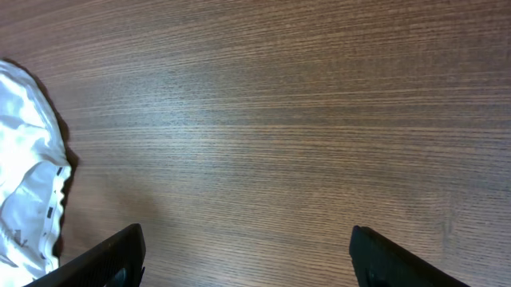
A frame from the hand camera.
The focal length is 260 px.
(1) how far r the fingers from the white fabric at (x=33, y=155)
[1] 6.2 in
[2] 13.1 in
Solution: [2]
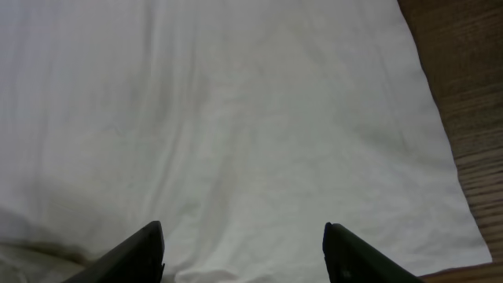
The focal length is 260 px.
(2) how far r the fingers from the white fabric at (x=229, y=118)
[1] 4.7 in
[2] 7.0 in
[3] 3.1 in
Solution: [1]
